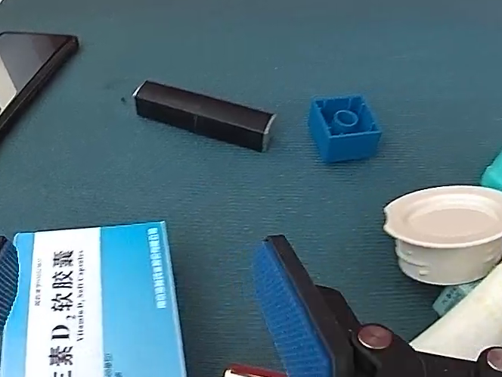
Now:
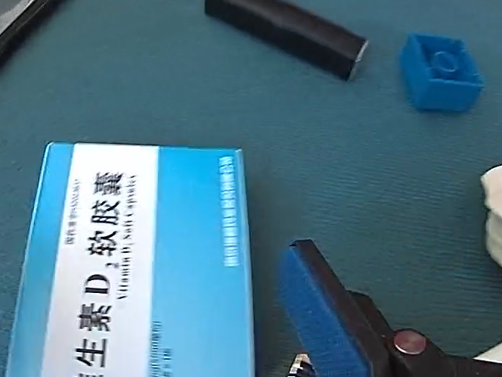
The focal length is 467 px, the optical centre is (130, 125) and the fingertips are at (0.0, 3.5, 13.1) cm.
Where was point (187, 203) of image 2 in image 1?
[124, 266]
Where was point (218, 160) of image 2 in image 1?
[147, 231]
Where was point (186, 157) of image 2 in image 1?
[121, 232]
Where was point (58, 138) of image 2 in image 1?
[23, 230]
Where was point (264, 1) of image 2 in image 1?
[184, 96]
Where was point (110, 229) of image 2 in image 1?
[66, 292]
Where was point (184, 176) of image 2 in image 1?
[121, 246]
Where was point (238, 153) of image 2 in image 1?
[162, 224]
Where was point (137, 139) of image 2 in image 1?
[85, 223]
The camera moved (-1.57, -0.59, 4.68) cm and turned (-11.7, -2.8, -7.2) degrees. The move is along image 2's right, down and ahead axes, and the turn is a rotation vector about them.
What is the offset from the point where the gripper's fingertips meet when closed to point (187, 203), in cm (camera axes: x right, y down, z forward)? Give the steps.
Same point in image 1: (124, 266)
Lens distortion: small
Without the rotation = (124, 266) rotated by (11.7, 2.8, 7.2) degrees = (136, 167)
Shift in x = 136 - 187 = -51 px
Pixels from centre = 136 - 130 = 6 px
Depth = (focal length · move right - pixels from centre · move ahead) / shift = (467 · (-1.57) - 6 · 4.68) / (-51) = (-733.19 - 28.08) / (-51) = -761.27 / (-51) = 14.9 cm
Right of the camera = (x - centre x) · depth / focal length = (187 - 130) · 14.9 / 467 = 1.8 cm
Down from the camera = (y - centre y) · depth / focal length = (203 - 125) · 14.9 / 467 = 2.5 cm
From the fingertips = (right, down, depth) - fingertips = (1.8, 2.5, 14.9) - (0.0, 3.5, 13.1) = (1.8, -1.0, 1.8) cm
Between the fingers? no
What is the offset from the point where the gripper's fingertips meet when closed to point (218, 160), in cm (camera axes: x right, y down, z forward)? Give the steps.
Same point in image 1: (147, 231)
Lens distortion: small
Without the rotation = (147, 231) rotated by (11.7, 2.8, 7.2) degrees = (162, 137)
Shift in x = 162 - 218 = -56 px
Pixels from centre = 162 - 130 = 32 px
Depth = (focal length · move right - pixels from centre · move ahead) / shift = (467 · (-1.57) - 32 · 4.68) / (-56) = (-733.19 - 149.76) / (-56) = -882.95 / (-56) = 15.8 cm
Right of the camera = (x - centre x) · depth / focal length = (218 - 130) · 15.8 / 467 = 3.0 cm
Down from the camera = (y - centre y) · depth / focal length = (160 - 125) · 15.8 / 467 = 1.2 cm
From the fingertips = (right, down, depth) - fingertips = (3.0, 1.2, 15.8) - (0.0, 3.5, 13.1) = (3.0, -2.3, 2.7) cm
Between the fingers? no
